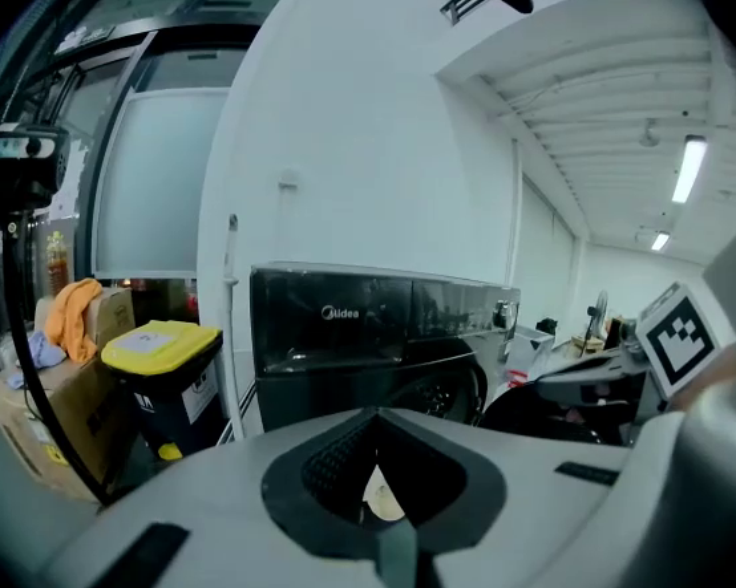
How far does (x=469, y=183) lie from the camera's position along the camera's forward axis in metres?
1.301

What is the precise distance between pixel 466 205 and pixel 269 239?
1314mm

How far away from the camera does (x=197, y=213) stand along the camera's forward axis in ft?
3.044

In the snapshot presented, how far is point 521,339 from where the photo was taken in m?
1.218

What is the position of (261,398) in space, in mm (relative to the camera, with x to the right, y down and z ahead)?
(-137, 131, 218)

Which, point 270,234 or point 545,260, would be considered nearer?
point 270,234

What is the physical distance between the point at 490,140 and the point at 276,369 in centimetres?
218.3

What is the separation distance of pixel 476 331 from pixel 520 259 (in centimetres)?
242.0

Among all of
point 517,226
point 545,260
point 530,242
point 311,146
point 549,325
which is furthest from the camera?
point 549,325

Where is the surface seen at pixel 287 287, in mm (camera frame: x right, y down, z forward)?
(-89, -8, 215)

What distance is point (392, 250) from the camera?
3.661 feet

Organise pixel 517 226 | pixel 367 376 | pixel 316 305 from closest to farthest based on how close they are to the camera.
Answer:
pixel 316 305 < pixel 367 376 < pixel 517 226

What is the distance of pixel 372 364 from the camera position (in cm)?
26.6

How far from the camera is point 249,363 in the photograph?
70.1 cm

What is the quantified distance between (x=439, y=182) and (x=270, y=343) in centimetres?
136.5

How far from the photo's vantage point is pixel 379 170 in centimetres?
100.1

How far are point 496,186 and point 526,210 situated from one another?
40.72 inches

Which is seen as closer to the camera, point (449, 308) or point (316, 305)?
point (316, 305)

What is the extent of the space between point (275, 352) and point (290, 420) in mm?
104

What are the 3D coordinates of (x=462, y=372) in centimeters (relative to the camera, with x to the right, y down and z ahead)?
(19.9, 16.3, 37.6)

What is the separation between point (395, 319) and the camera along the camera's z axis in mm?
268

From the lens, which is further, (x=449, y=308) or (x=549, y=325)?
(x=549, y=325)

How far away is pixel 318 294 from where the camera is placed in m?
0.228
